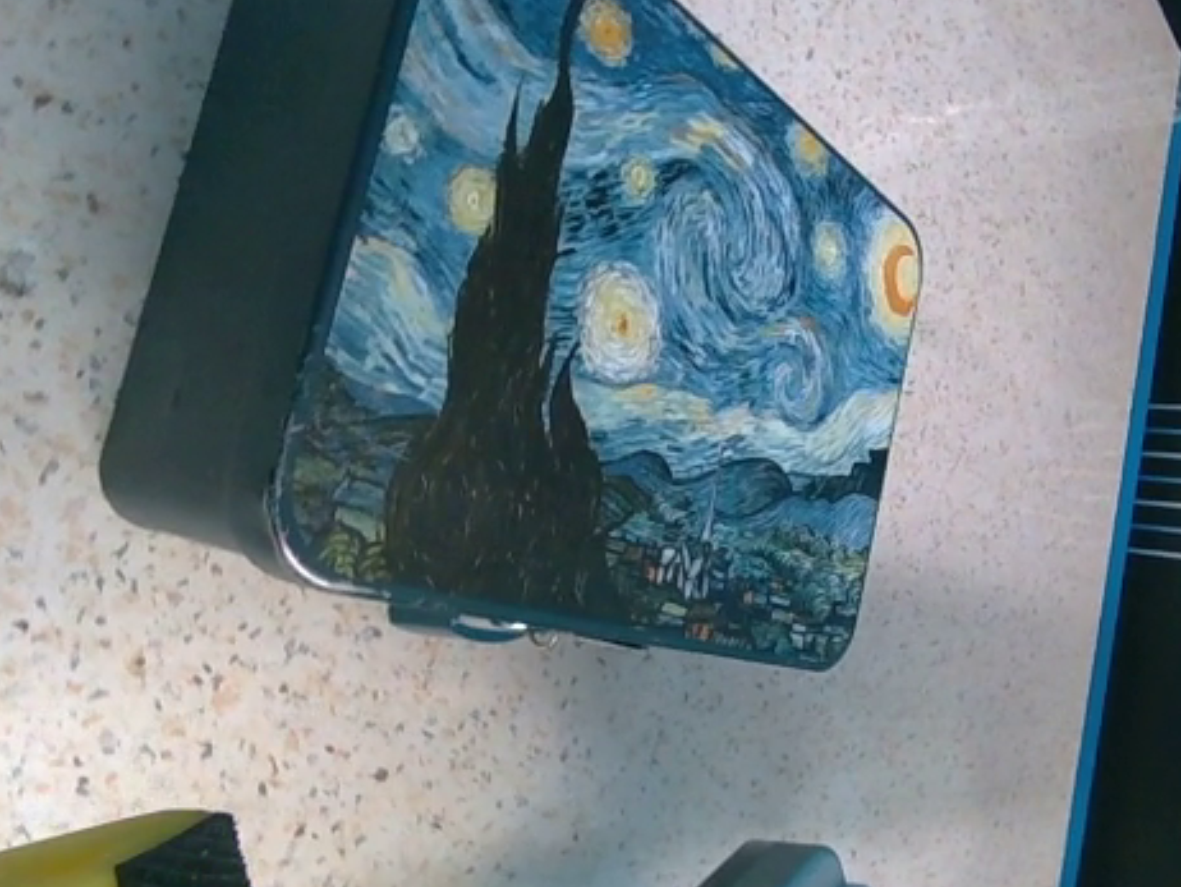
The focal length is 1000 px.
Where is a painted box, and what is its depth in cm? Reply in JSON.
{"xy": [522, 336], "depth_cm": 17.8}
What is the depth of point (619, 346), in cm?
19.7
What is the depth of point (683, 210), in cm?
20.7
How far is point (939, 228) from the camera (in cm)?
45.1
